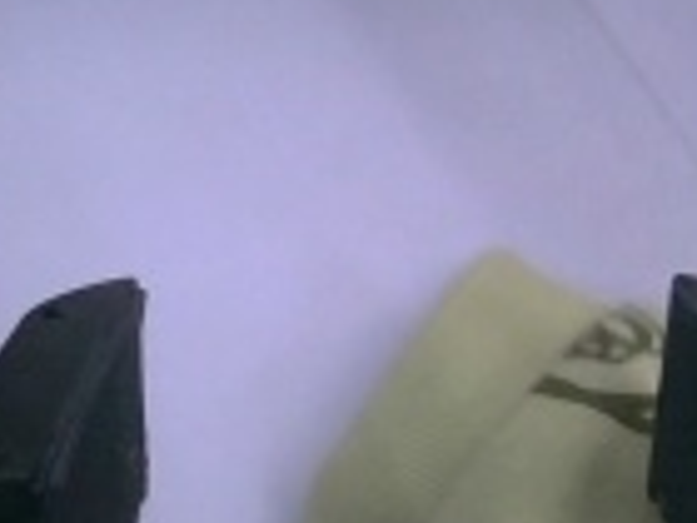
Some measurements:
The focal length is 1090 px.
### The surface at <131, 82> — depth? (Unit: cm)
Roughly 18.2 cm from the viewpoint.

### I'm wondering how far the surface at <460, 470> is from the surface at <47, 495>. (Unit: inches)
The distance is about 3.1 in.

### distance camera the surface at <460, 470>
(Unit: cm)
Depth: 13.8 cm.

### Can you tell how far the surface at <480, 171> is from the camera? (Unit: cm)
Depth: 16.6 cm.

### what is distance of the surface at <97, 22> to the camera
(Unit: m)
The depth is 0.190 m.

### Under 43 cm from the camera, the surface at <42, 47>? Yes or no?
yes

